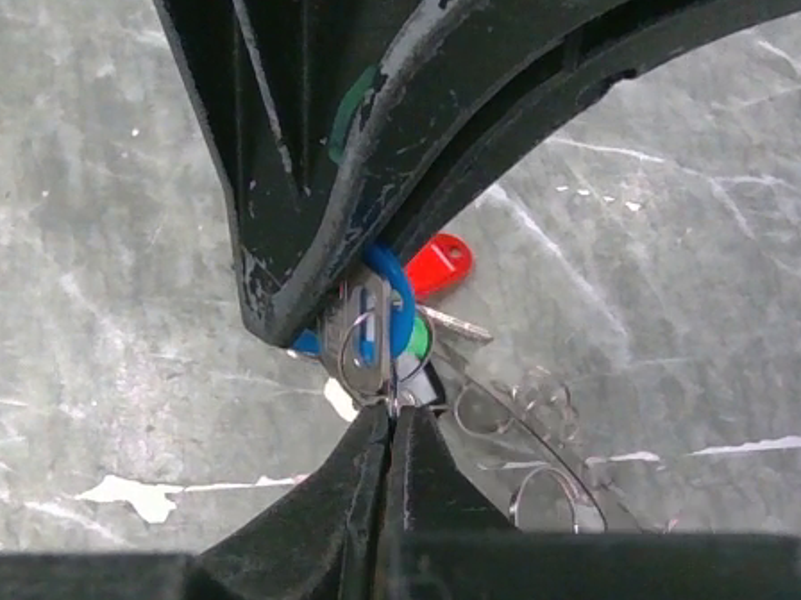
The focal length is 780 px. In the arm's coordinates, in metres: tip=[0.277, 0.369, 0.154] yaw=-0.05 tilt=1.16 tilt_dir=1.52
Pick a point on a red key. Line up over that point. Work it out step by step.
Red key: at (438, 266)
Spot straight below the gripper: (414, 493)
Gap right in the picture ≈ 0.009 m
Gap up in the picture ≈ 0.086 m
Picture right, in the arm's axes = (cos(yaw), sin(yaw)) = (cos(-0.05), sin(-0.05)) = (0.999, -0.050)
Picture up, in the arm's axes = (-sin(yaw), cos(yaw)) = (0.050, 0.999)
Move = gap right × picture right + gap up × picture up = 0.009 × (0.999, -0.050) + 0.086 × (0.050, 0.999) = (0.013, 0.085) m
New position = tip + move = (0.277, 0.369) + (0.013, 0.085) = (0.290, 0.454) m
Length of the move = √(0.013² + 0.085²) = 0.086 m
Lined up before moving (within 0.02 m)? 0.086 ≥ 0.02, so no
